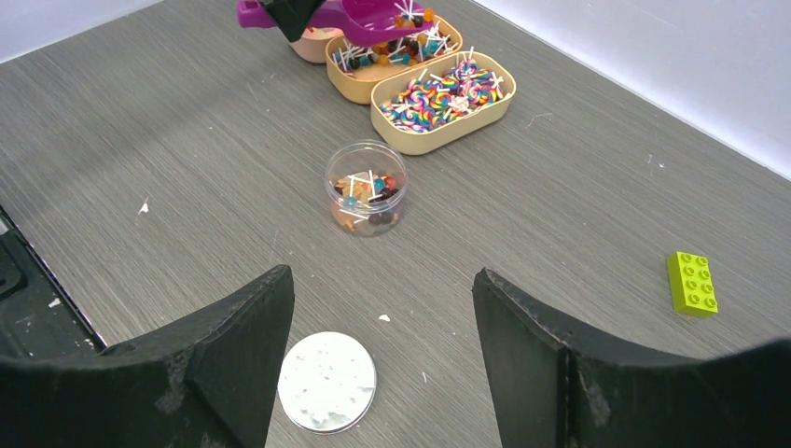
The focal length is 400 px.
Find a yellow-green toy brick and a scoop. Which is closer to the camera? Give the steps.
Yellow-green toy brick: at (687, 266), depth ~ 41.7 cm
Scoop: at (364, 18), depth ~ 46.7 cm
Depths: 41.7 < 46.7
Answer: yellow-green toy brick
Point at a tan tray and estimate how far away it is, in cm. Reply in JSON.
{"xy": [410, 144], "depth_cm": 47.0}
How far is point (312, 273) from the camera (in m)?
0.403
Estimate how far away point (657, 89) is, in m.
0.593
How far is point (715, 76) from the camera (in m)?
0.538
